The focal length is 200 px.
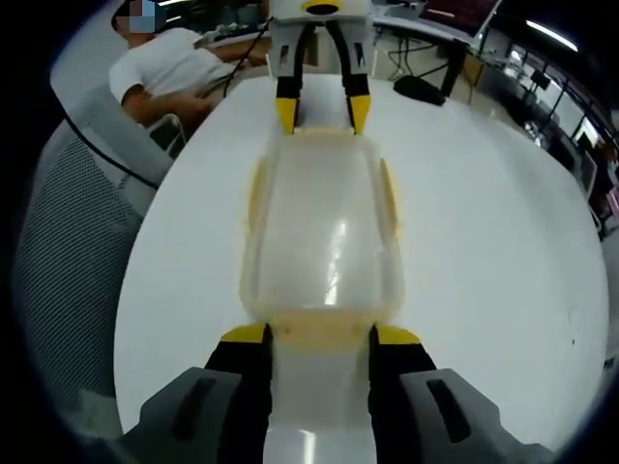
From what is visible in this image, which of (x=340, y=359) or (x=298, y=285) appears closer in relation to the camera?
(x=340, y=359)

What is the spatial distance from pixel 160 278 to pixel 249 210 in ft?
0.34

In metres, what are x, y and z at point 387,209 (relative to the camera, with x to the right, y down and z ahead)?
(0.056, -0.021, 0.159)

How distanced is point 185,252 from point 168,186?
9.8 centimetres

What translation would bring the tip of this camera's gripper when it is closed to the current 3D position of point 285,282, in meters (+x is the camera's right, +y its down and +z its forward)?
(-0.033, -0.023, 0.006)

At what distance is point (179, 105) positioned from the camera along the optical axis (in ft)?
1.33

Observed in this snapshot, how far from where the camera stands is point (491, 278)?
0.427 feet

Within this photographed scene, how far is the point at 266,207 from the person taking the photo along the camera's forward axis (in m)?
0.16

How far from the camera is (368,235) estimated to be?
0.492 feet

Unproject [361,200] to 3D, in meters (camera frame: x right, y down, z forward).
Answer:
(0.035, -0.028, 0.163)

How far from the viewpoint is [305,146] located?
196mm

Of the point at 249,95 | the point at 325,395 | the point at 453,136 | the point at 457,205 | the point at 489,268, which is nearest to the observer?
the point at 325,395

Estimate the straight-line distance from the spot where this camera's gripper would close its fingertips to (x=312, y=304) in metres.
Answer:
0.02

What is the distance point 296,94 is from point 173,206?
0.16 metres

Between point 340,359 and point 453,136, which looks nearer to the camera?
point 340,359

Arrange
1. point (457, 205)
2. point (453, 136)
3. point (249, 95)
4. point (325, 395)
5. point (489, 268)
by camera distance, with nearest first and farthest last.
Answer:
point (325, 395)
point (489, 268)
point (457, 205)
point (453, 136)
point (249, 95)

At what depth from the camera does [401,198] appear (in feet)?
0.55

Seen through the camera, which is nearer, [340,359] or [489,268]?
[340,359]

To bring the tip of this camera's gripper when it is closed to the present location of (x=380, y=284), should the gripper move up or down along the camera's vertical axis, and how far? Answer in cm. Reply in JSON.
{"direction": "up", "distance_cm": 2.2}

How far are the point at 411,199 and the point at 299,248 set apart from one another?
4.19 inches

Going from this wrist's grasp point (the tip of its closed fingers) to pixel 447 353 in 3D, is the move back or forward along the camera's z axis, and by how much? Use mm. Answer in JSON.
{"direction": "back", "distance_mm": 20}

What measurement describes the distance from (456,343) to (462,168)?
191 millimetres

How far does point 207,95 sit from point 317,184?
64.5 cm

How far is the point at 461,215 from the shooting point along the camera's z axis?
0.16m

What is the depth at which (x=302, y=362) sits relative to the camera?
11.2 centimetres

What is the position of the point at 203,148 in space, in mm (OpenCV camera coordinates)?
(-141, -107, 209)

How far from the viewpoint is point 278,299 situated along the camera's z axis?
0.13 meters
